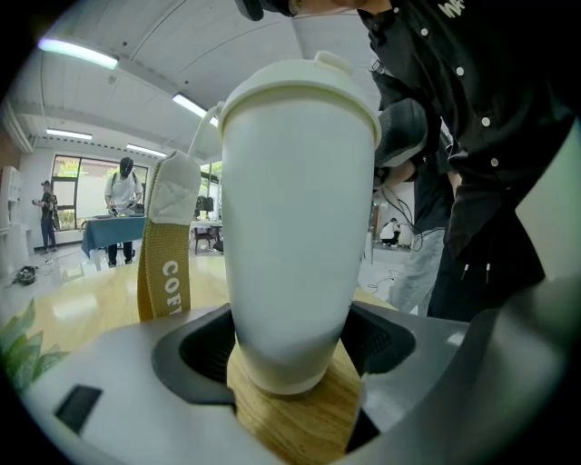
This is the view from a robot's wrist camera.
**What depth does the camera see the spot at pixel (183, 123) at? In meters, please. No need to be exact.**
Estimated at 2.12 meters.

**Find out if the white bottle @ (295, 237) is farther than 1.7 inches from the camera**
Yes

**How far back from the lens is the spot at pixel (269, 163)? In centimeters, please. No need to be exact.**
Approximately 10 centimeters.

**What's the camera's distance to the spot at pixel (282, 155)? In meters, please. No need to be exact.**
0.10 meters from the camera.

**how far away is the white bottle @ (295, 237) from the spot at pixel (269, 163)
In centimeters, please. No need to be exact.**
Roughly 6 centimeters.

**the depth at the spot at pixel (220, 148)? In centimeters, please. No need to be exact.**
352 centimeters or so.

